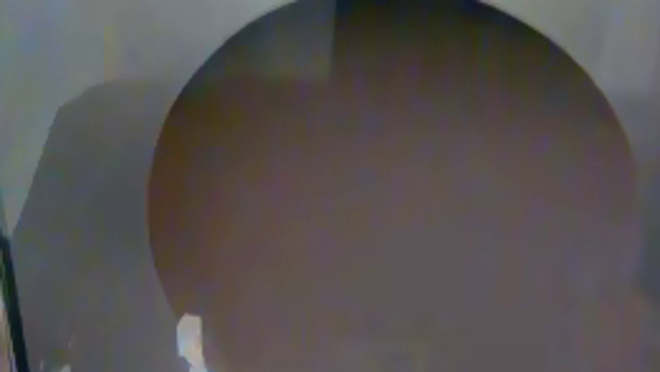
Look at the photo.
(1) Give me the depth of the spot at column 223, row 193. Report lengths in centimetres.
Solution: 8.2 centimetres
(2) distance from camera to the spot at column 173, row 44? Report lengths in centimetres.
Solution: 7.8 centimetres
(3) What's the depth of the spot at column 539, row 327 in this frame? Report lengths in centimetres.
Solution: 8.4 centimetres
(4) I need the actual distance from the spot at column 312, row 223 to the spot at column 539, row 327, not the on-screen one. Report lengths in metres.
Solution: 0.026 metres
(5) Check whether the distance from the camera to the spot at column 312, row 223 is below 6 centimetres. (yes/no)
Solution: No
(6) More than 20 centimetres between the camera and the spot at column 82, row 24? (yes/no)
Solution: No
